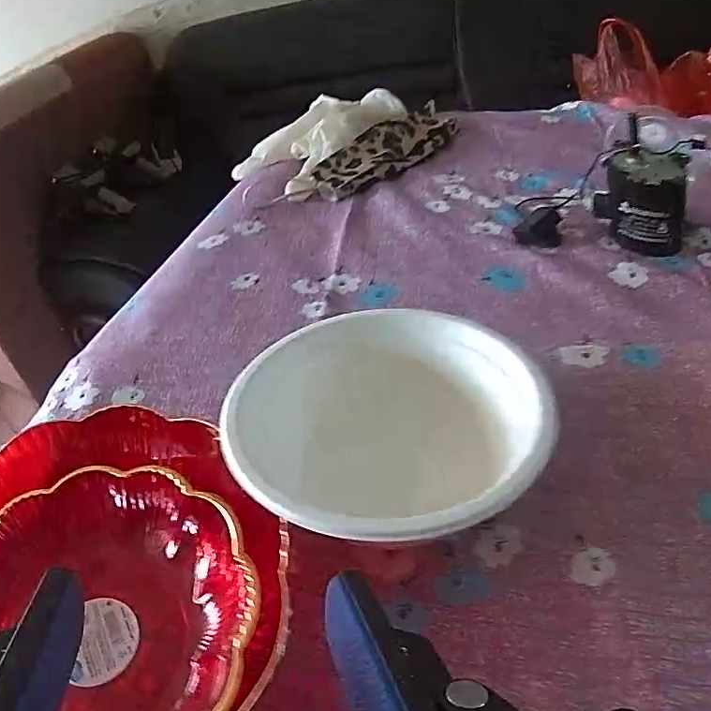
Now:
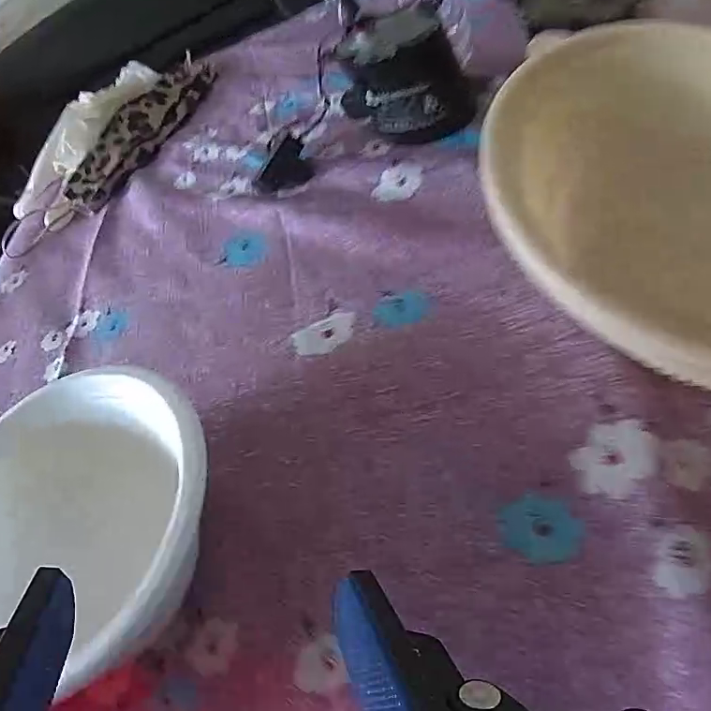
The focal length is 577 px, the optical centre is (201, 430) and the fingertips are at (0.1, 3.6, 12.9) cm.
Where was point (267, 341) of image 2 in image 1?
[537, 347]
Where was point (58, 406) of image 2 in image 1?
[398, 332]
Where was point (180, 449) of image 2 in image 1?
[537, 401]
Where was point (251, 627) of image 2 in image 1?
[530, 535]
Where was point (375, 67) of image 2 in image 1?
[640, 187]
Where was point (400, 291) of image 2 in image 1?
[639, 345]
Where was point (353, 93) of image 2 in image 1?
[607, 197]
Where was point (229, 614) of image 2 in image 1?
[513, 524]
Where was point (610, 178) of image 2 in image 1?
out of view
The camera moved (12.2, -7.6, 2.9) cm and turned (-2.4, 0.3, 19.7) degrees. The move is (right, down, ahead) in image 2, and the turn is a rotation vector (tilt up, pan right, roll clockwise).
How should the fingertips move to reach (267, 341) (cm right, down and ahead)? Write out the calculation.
Same point in image 1: (537, 347)
Lens distortion: too large to triangulate
Depth ≈ 23.5 cm
Right of the camera = (x - centre x) * depth / focal length = (267 - 201) * 23.5 / 577 = 2.7 cm
Down from the camera = (y - centre y) * depth / focal length = (341 - 430) * 23.5 / 577 = -3.6 cm
Offset = (right, down, depth) - fingertips = (2.7, -3.6, 23.5) - (0.1, 3.6, 12.9) = (2.6, -7.2, 10.6) cm
Is that point where the fingertips would close? no
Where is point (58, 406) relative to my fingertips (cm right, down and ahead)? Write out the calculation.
Same point in image 1: (398, 332)
Lens distortion: small
Corrected for the turn = (398, 332) rotated by (2.4, -0.3, -19.7) degrees = (348, 247)
Disparity in x = 348 - 58 = 290 px
Pixels from centre = 348 - 201 = 147 px
Depth = (focal length * move right - pixels from centre * move ahead) / disparity = (577 * 12.2 - 147 * 2.9) / 290 = (7039.4 - 426.3) / 290 = 6613.1 / 290 = 22.8 cm
Right of the camera ≈ -5.8 cm
Down from the camera ≈ -1.0 cm
Offset = (right, down, depth) - fingertips = (-5.8, -1.0, 22.8) - (0.1, 3.6, 12.9) = (-5.9, -4.6, 9.9) cm
Is that point where the fingertips would close? no
